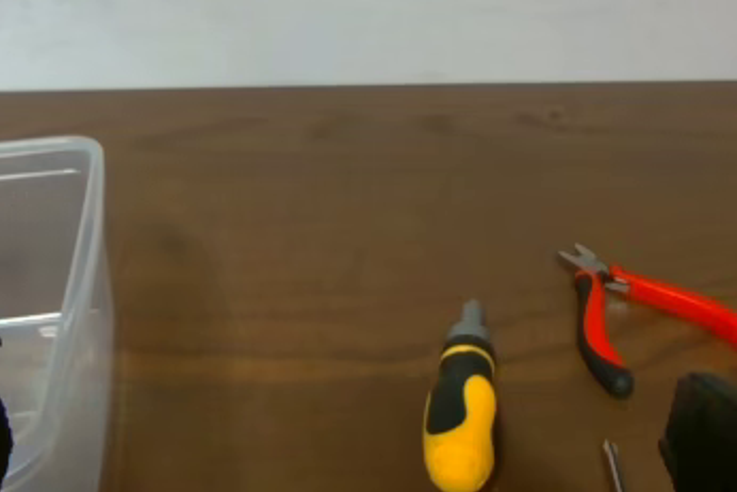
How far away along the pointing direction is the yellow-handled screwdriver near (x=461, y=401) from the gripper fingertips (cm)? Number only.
14.0
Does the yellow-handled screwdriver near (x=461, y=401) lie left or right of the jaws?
right
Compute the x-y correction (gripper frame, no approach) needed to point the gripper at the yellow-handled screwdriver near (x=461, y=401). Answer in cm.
right 5.1 and down 12.2
